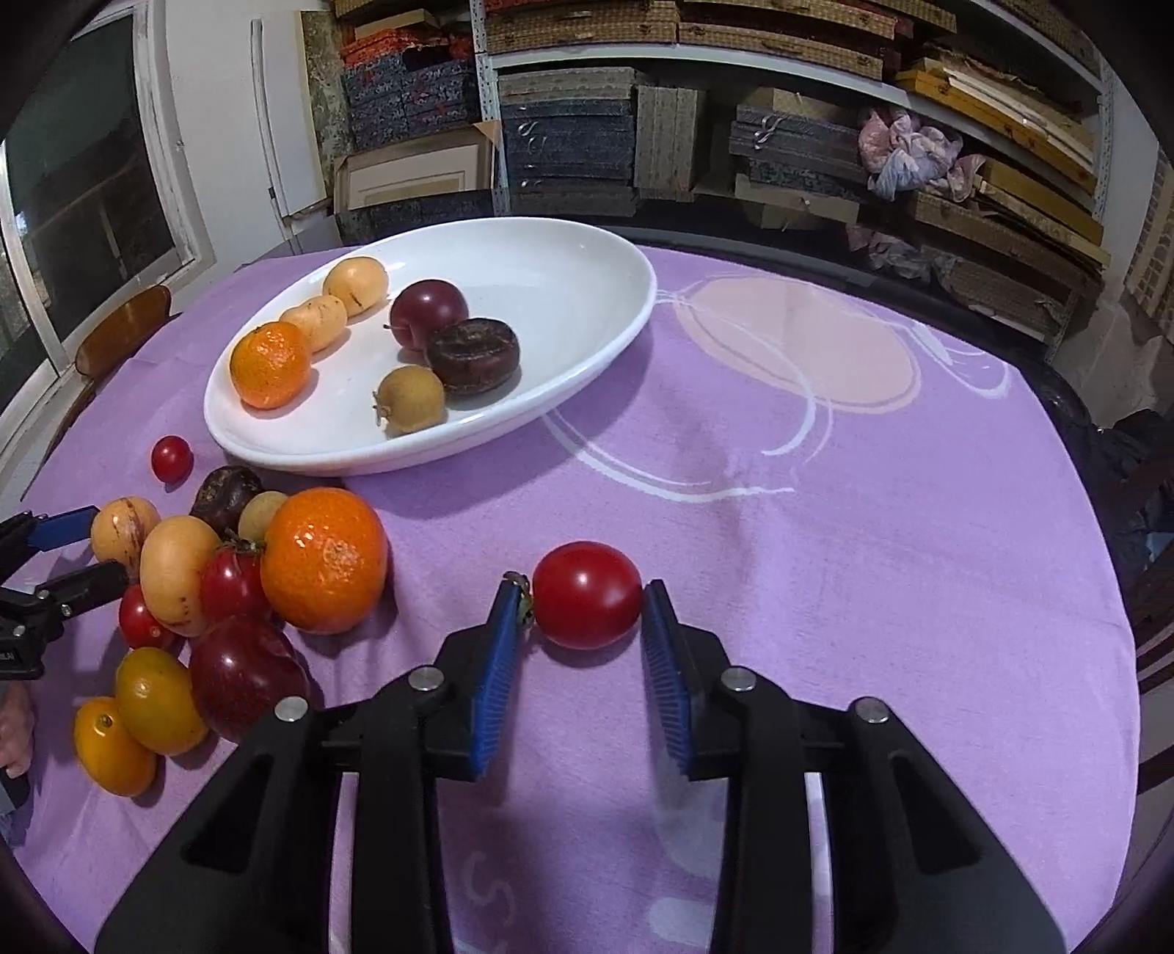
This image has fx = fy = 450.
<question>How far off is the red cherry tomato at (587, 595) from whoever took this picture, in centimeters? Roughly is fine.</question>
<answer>11 cm</answer>
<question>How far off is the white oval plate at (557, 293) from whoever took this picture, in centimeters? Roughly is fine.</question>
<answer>26 cm</answer>
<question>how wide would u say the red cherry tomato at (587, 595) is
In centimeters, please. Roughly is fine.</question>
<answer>3 cm</answer>
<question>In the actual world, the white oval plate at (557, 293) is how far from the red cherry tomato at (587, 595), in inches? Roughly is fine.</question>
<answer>8 in</answer>
